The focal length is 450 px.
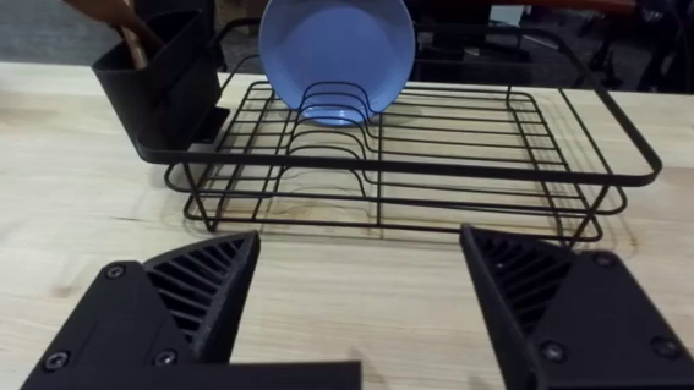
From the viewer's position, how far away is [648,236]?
0.40 m

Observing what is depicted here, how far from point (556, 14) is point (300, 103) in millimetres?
3246

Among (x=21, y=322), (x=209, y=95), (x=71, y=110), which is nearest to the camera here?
(x=21, y=322)

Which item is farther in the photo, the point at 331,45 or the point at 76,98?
the point at 76,98

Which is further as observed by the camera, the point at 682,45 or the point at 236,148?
the point at 682,45

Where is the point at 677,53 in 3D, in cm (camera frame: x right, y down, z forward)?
(156.1, -67.2, 208.2)

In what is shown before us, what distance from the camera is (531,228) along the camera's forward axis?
41.0 centimetres

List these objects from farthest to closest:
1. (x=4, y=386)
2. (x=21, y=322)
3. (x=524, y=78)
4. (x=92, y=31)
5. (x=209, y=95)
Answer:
(x=92, y=31)
(x=524, y=78)
(x=209, y=95)
(x=21, y=322)
(x=4, y=386)

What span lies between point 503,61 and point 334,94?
261.9 centimetres

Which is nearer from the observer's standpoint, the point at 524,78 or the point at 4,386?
the point at 4,386

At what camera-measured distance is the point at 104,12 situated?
0.35 metres

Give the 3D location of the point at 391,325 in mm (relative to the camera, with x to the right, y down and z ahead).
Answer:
(33, 97, 330)

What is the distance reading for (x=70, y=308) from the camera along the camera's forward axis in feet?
1.12

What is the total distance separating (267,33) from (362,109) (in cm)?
13.8

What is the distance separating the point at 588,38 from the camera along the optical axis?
9.926 feet

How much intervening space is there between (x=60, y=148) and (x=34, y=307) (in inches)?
9.06

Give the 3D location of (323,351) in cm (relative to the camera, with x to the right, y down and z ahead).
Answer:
(-1.6, 11.0, 31.5)

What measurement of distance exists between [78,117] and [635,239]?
2.058 ft

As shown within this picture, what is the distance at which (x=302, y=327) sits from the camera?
1.085 feet

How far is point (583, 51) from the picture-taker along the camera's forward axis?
2.84 m

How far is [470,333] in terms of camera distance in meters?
0.33

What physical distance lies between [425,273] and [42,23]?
4.15 meters

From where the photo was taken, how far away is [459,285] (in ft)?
1.18
